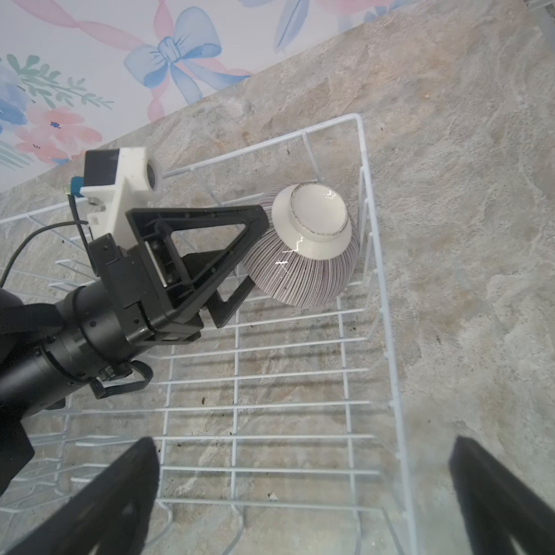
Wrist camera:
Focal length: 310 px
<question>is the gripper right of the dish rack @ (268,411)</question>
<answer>yes</answer>
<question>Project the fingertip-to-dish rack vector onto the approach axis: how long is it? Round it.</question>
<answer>about 17 cm</answer>
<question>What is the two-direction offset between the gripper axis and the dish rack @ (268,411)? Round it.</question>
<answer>left 3 cm / down 17 cm</answer>
